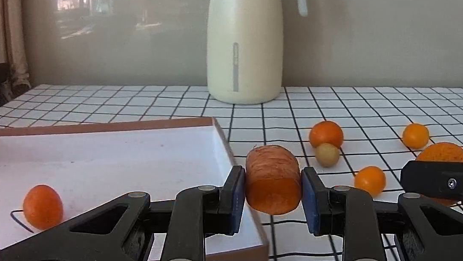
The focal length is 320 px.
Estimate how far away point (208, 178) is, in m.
0.316
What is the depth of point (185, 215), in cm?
8.2
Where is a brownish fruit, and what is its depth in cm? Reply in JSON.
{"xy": [326, 154], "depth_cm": 34.3}
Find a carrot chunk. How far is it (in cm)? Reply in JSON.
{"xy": [273, 179], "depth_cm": 13.2}
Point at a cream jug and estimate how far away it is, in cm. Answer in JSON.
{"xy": [246, 25], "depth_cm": 49.3}
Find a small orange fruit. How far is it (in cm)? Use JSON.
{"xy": [43, 206], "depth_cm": 19.8}
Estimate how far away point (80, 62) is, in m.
0.627
